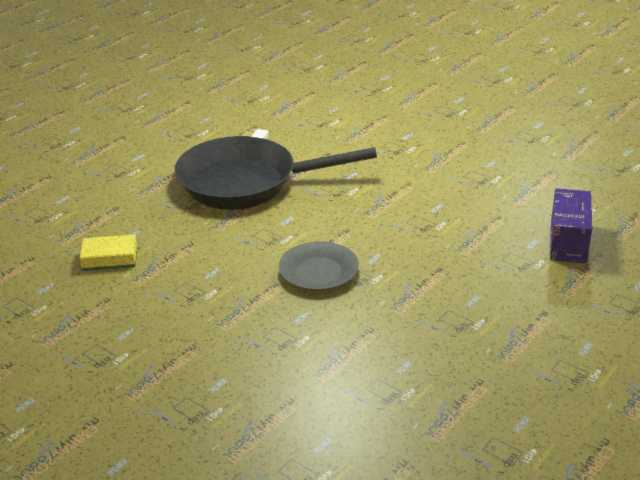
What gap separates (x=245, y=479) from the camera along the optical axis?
138.3 centimetres

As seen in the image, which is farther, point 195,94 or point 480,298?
point 195,94

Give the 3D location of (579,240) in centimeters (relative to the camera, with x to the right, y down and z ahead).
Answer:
(45.5, 0.1, 174.7)

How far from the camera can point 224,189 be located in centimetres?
200.3

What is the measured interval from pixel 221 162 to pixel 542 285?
29.04 inches

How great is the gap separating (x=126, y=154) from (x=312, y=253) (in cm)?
56.1

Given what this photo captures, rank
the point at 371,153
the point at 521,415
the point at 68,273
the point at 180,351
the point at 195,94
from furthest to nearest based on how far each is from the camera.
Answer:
1. the point at 195,94
2. the point at 371,153
3. the point at 68,273
4. the point at 180,351
5. the point at 521,415

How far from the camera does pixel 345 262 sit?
1779 millimetres

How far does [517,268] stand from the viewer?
176.7 centimetres

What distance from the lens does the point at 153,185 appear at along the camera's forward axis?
6.663 feet

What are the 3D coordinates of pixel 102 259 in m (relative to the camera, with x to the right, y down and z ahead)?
(-0.390, 0.035, 1.783)

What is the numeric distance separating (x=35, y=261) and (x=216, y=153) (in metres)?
0.46

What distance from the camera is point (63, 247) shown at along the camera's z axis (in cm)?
185.8

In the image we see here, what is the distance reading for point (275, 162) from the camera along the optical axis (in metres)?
2.07

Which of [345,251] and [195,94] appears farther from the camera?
[195,94]

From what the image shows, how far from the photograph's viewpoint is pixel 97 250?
179.3 centimetres

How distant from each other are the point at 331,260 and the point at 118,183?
52.2 centimetres
